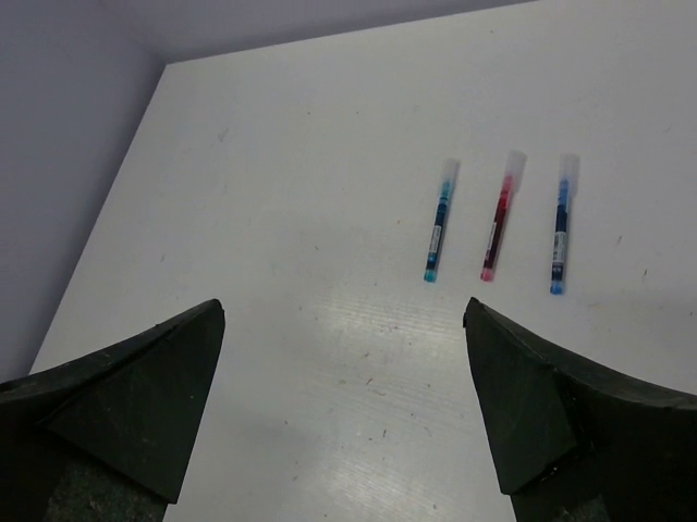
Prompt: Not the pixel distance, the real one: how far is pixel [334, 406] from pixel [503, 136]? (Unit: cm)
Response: A straight line from pixel [334, 406] to pixel [503, 136] would be 33.9 cm long.

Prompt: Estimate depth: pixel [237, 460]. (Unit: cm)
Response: Relative to the camera, pixel [237, 460] sits at a depth of 47.5 cm.

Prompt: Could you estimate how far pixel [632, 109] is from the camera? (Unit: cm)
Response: Measured from the camera, pixel [632, 109] is 40.9 cm away.

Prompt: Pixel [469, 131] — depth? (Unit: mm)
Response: The camera is separated from pixel [469, 131] by 483 mm.

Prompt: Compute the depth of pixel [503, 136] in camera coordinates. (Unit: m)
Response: Relative to the camera, pixel [503, 136] sits at a depth of 0.462 m.

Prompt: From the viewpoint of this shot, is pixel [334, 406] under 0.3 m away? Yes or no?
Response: No

